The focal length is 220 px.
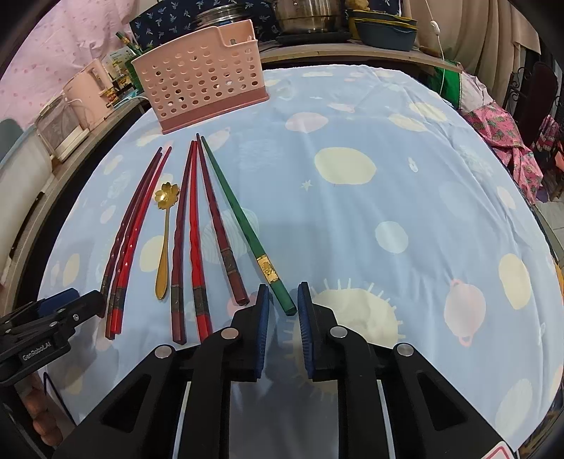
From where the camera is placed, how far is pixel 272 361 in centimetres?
10.7

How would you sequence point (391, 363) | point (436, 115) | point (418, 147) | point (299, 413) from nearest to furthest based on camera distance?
point (391, 363) → point (299, 413) → point (418, 147) → point (436, 115)

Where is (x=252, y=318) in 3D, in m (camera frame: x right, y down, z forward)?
(-0.013, 0.035, 0.089)

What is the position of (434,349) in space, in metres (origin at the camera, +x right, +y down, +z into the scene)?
(0.086, 0.064, 0.091)

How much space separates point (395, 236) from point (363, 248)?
0.082 feet

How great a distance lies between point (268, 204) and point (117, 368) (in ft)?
0.59

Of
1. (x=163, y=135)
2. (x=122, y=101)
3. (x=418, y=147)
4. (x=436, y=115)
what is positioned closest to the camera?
(x=418, y=147)

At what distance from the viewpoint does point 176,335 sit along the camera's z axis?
0.383ft

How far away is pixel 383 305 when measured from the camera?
11.2 centimetres

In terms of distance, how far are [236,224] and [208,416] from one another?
5.25 inches

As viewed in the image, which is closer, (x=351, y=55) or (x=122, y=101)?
(x=351, y=55)

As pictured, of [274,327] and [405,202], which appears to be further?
[405,202]

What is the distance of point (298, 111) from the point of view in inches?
9.58

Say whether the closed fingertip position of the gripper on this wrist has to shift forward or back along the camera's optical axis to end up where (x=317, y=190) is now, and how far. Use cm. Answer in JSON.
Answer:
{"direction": "forward", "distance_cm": 3.5}

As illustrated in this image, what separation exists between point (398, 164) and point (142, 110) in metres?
0.82

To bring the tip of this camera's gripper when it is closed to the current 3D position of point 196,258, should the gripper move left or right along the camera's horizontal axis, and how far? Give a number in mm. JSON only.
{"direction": "left", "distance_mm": 62}

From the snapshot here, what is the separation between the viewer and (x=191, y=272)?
0.14 m

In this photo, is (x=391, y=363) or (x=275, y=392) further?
(x=275, y=392)

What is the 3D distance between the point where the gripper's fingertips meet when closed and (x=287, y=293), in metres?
0.007

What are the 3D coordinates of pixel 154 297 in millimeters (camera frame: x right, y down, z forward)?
(-96, 45, 138)

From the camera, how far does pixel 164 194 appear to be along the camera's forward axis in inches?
7.31

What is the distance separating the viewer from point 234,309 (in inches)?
4.95

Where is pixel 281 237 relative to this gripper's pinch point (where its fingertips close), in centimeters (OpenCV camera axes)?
(-0.2, -3.6, 1.8)

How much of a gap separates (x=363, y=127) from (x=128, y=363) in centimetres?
30.6

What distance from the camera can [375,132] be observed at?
0.646 feet

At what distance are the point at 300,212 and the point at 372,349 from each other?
106 mm

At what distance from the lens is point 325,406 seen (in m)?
0.09
